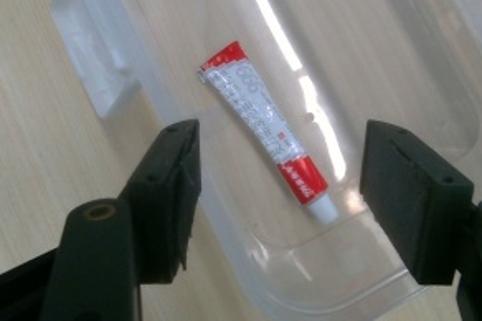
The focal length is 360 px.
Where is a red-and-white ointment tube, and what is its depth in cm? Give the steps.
Location: (228, 71)
Endpoints: (216, 55), (326, 224)
Span in the image = sqrt((326 - 216)^2 + (224 - 55)^2) = 202 px
True span: about 13.3 cm
Distance = focal length * true span / span in the image = 360 * 13.3 / 202 = 23.7 cm
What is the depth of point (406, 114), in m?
0.25
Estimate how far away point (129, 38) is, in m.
0.15
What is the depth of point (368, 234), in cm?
24.1
